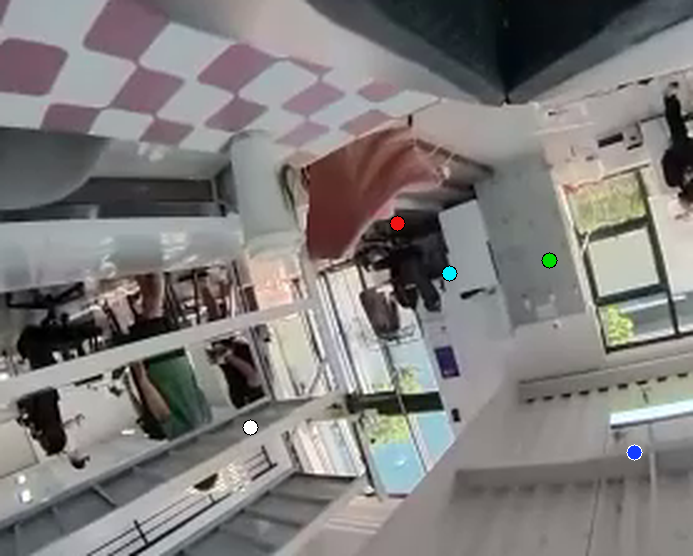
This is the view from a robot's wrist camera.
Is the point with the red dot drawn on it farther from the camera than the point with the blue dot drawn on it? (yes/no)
yes

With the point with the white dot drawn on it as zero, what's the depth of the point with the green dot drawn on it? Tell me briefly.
6.5 feet behind.

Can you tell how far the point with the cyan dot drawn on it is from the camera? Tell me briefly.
About 15.0 feet.

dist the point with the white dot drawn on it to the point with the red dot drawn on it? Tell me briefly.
Looks like 11.3 feet.

